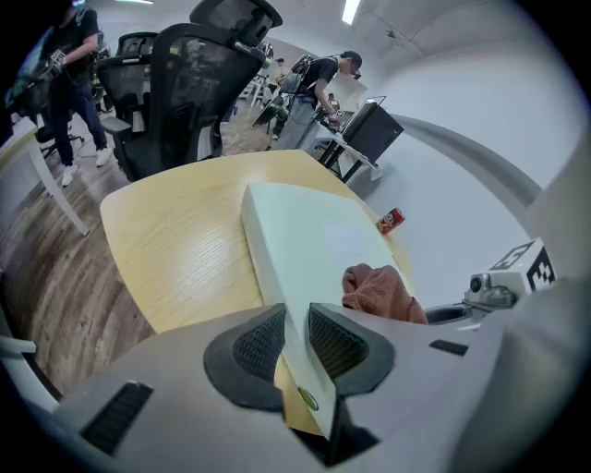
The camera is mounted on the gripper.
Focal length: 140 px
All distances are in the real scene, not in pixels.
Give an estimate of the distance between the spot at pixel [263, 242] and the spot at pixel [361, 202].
46.5cm

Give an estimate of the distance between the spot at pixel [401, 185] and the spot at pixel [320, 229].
151.5cm

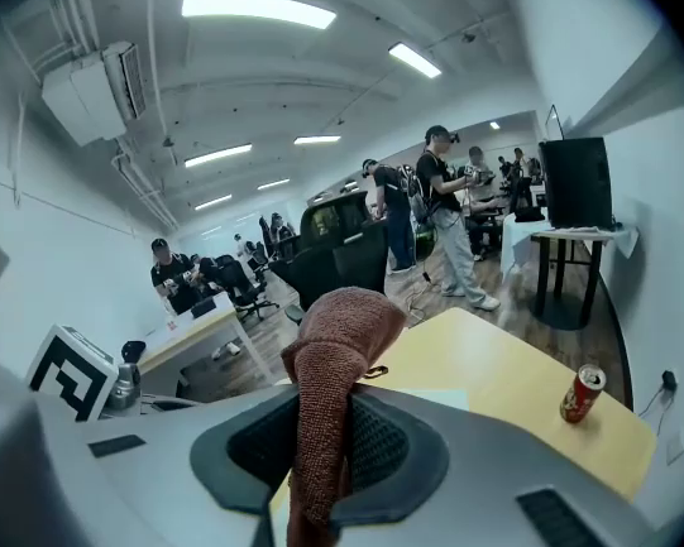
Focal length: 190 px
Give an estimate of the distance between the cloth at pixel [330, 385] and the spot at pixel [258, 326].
290.0cm

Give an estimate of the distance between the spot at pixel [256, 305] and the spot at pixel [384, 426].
329.4cm

